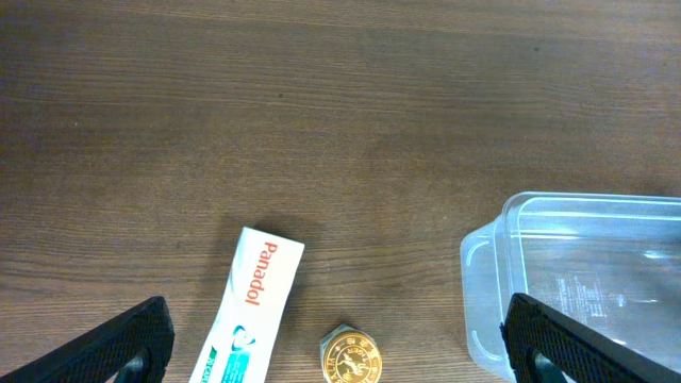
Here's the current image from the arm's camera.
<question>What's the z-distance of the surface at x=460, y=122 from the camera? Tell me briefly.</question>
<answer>Roughly 0.35 meters from the viewpoint.</answer>
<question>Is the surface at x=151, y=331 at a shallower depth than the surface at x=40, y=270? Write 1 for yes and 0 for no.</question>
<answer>1</answer>
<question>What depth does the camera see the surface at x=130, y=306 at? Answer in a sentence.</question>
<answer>That's 0.27 meters.</answer>
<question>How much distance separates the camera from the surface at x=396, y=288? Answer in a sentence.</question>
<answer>The surface at x=396, y=288 sits about 0.30 meters away.</answer>
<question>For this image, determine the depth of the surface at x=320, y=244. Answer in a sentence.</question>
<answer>It's about 0.30 meters away.</answer>
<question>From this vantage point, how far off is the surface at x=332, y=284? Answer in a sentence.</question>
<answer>I'd say 0.29 meters.</answer>
